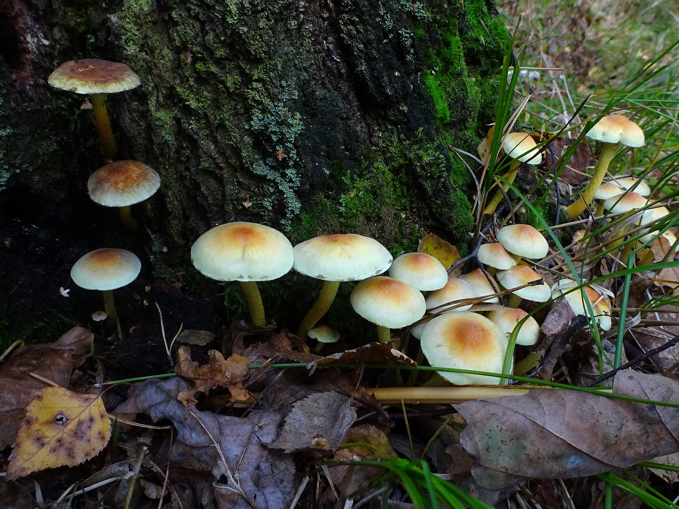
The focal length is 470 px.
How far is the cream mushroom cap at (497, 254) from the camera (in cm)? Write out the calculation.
Opposite edges: (479, 248), (517, 263)
Real size ≈ 2.9 cm
Size in the image = √((517 - 479)² + (263 - 248)²) = 41 px
Depth = focal length × real size / size in the image = 470 × 2.9 / 41 = 33.2 cm
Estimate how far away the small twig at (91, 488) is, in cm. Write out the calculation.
Opposite edges: (68, 498), (119, 477)
Real size ≈ 2.5 cm
Size in the image = √((119 - 68)² + (498 - 477)²) = 55 px
Depth = focal length × real size / size in the image = 470 × 2.5 / 55 = 21.4 cm
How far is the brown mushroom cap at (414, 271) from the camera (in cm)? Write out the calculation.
Opposite edges: (394, 259), (446, 283)
Real size ≈ 3.4 cm
Size in the image = √((446 - 394)² + (283 - 259)²) = 57 px
Depth = focal length × real size / size in the image = 470 × 3.4 / 57 = 28.0 cm
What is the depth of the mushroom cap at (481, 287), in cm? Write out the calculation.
Opposite edges: (471, 271), (497, 302)
Real size ≈ 2.7 cm
Size in the image = √((497 - 471)² + (302 - 271)²) = 40 px
Depth = focal length × real size / size in the image = 470 × 2.7 / 40 = 31.7 cm
